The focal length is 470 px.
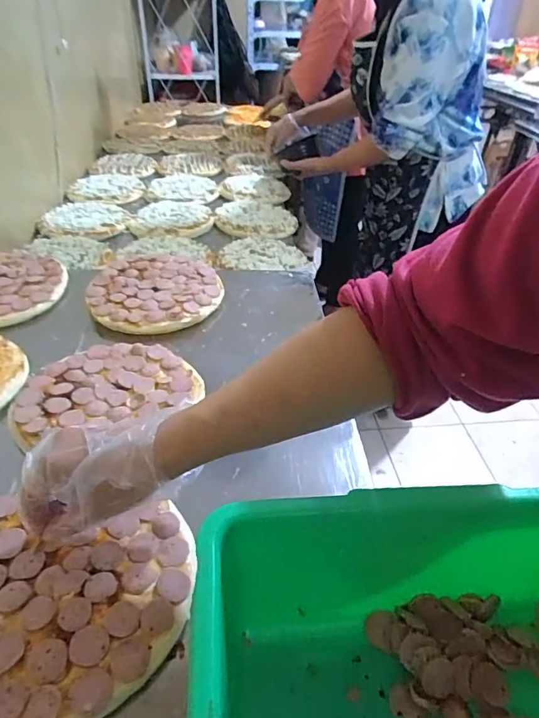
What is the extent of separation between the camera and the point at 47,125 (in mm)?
1241

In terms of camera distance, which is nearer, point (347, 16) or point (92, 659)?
point (92, 659)

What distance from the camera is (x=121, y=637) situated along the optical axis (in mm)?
336

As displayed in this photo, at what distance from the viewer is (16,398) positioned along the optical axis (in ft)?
1.737

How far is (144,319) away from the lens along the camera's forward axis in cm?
66.6

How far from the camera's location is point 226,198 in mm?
1300

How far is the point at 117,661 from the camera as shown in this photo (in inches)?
12.82

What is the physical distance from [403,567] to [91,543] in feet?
0.821

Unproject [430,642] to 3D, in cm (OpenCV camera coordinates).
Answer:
(11.2, 19.8, 32.6)

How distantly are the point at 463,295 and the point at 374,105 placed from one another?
3.356ft

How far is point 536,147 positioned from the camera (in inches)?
86.35

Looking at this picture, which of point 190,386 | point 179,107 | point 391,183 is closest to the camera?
point 190,386

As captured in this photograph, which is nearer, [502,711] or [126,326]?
[502,711]

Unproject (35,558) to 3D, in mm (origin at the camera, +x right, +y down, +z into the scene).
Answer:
(-190, 162, 380)

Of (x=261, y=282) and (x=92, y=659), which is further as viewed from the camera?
(x=261, y=282)

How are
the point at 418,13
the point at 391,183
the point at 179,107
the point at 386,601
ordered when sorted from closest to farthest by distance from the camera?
1. the point at 386,601
2. the point at 418,13
3. the point at 391,183
4. the point at 179,107

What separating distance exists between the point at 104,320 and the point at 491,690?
0.597 m

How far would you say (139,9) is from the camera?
2294 mm

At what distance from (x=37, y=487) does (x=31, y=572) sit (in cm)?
9.0

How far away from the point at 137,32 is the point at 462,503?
2750 millimetres

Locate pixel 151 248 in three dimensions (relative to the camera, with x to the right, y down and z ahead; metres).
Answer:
(-0.255, -0.239, 1.009)

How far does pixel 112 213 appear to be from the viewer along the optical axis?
1.197 meters

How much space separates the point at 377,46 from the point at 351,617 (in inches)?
44.42
